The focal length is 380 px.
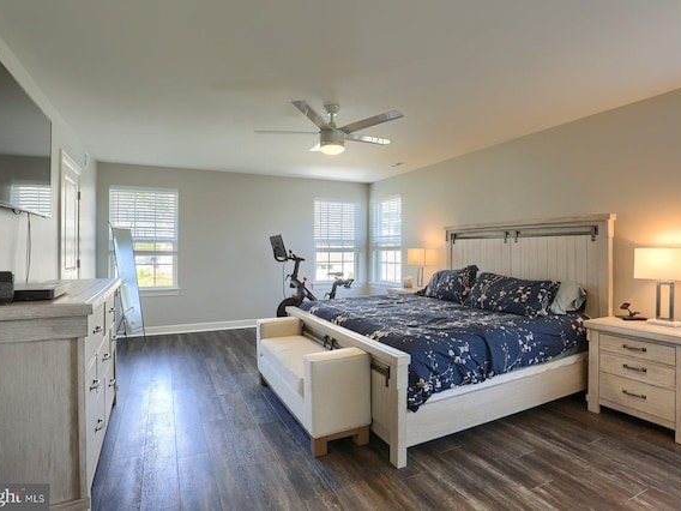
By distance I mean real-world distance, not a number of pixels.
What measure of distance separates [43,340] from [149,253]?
4455mm

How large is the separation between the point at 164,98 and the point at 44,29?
0.99 metres

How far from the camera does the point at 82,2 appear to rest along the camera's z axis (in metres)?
1.96

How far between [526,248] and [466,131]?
142 cm

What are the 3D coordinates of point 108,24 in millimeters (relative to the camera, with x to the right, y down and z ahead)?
(-1279, -1275, 2146)

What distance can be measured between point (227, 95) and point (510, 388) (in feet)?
10.3

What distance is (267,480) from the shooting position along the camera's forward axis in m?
2.19

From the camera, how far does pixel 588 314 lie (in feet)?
11.5

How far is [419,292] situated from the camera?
501 cm

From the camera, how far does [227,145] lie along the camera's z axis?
15.0 feet

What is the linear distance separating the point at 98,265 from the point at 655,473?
6.26 metres

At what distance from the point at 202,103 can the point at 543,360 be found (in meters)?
3.50

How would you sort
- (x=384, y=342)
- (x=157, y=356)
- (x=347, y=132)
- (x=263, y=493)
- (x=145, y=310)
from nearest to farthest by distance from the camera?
(x=263, y=493), (x=384, y=342), (x=347, y=132), (x=157, y=356), (x=145, y=310)

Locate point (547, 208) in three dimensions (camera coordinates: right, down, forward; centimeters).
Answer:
(218, -50, 397)

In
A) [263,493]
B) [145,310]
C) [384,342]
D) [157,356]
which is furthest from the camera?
[145,310]

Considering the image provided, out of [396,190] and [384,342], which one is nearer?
[384,342]

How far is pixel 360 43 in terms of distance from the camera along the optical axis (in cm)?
230

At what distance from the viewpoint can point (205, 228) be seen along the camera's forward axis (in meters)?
6.00

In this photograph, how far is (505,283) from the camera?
3791 mm

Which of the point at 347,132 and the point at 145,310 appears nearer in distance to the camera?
the point at 347,132

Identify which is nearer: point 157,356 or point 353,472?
point 353,472

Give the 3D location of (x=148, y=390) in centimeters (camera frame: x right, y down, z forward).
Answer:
(-177, 124, 357)

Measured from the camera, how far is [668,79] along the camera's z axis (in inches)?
108
